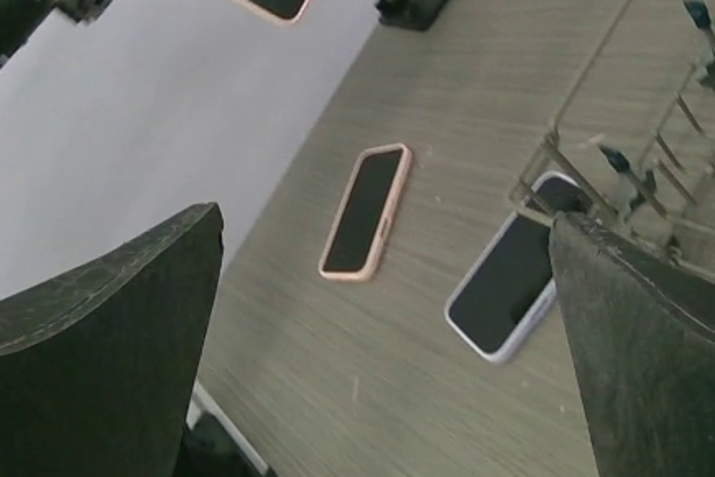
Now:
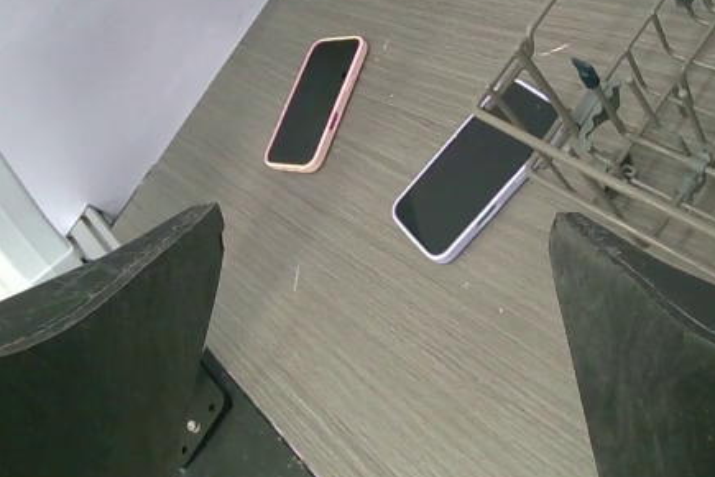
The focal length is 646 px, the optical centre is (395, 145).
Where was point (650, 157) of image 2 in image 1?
[695, 238]
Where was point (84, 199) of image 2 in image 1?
hidden
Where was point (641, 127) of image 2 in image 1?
[682, 208]
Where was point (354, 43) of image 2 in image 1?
[398, 152]
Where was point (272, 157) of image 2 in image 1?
[326, 267]
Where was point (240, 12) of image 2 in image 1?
[293, 132]
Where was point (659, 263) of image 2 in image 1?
on the gripper
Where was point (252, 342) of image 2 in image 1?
[314, 459]
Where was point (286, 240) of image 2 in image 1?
[344, 350]
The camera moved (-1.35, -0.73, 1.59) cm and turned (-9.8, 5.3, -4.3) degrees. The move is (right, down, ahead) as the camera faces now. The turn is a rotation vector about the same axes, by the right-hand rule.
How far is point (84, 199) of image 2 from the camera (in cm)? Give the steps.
In image 1: hidden, so can't triangulate
Estimated depth: about 82.1 cm
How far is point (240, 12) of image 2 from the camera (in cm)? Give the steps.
In image 1: (293, 132)
Lens distortion: small
Corrected for the turn = (293, 132) rotated by (9.8, -5.3, 4.3) degrees = (234, 8)
Disparity in x = 234 - 240 = -6 px, too small to triangulate
Estimated depth: about 87.3 cm
